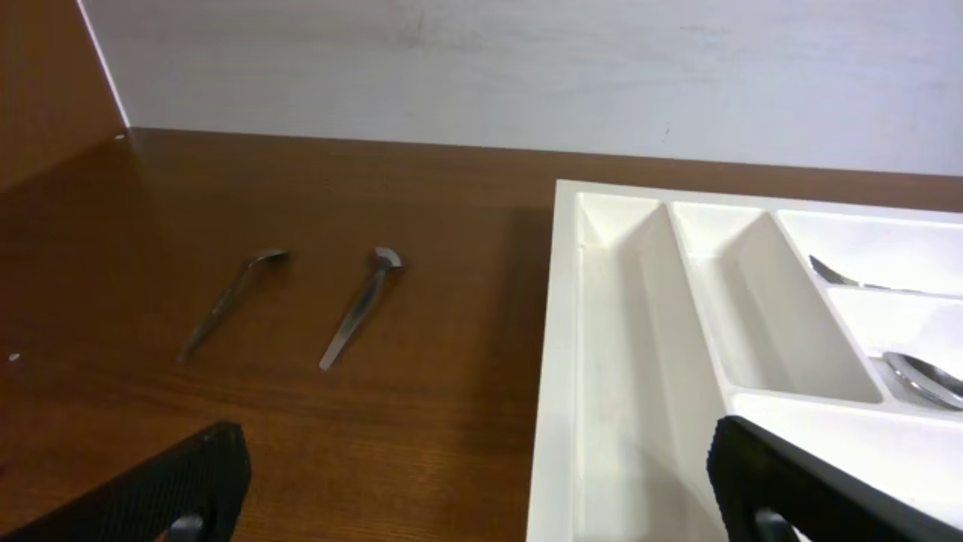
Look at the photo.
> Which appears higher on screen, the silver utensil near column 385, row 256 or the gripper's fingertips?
the silver utensil near column 385, row 256
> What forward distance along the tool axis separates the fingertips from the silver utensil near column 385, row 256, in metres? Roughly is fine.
0.31 m
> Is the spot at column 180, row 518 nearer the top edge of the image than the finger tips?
no
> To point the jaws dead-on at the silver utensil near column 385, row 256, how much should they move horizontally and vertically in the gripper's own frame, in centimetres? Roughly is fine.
left by 8 cm, then down by 10 cm
